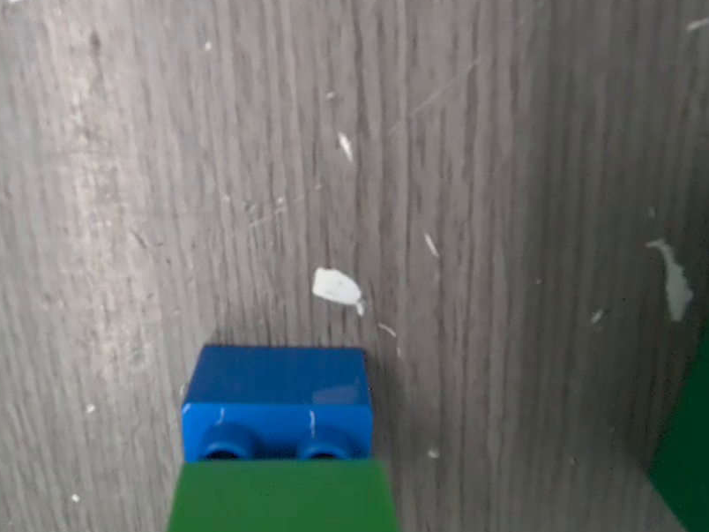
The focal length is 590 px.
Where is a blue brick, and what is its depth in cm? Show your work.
Position in the image: (269, 401)
Edge pixels: (182, 404), (371, 400)
Size in the image = √((371 − 182)² + (404 − 400)²) = 189 px
Actual size ≈ 3.0 cm
Distance from the camera = focal length × actual size / size in the image = 590 × 3.0 / 189 = 9.4 cm
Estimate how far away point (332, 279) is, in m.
0.11
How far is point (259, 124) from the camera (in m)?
0.10
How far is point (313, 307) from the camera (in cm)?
11.1
